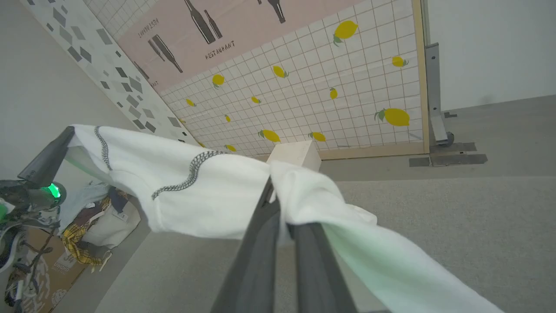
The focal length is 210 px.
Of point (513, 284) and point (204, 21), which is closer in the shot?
point (513, 284)

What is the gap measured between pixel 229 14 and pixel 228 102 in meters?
0.404

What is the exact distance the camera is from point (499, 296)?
0.236m

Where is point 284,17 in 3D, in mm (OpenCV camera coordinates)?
(20, -464, 712)

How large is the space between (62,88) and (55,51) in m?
0.229

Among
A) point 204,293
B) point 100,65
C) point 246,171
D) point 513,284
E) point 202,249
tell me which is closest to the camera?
point 246,171

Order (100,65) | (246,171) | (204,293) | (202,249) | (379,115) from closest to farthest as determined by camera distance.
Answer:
(246,171) → (204,293) → (202,249) → (379,115) → (100,65)

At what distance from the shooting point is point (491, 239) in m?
0.284

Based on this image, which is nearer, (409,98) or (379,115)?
(409,98)

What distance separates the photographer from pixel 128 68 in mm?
1167

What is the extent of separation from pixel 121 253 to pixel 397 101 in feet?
6.010

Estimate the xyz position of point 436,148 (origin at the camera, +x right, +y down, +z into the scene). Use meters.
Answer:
(0.639, -0.031, 0.855)

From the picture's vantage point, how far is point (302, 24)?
0.707 m

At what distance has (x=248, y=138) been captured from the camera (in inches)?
48.24

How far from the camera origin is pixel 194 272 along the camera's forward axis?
0.460 meters

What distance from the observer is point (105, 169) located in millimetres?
173

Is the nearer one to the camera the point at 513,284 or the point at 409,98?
the point at 513,284

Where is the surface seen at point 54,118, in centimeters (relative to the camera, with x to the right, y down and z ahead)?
(-140.1, -23.6, 127.2)

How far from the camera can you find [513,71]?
28.09 inches

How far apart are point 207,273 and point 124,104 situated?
4.851ft

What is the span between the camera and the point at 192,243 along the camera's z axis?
0.535m

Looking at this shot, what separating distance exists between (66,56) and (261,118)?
1.363m

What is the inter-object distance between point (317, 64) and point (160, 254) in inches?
30.97
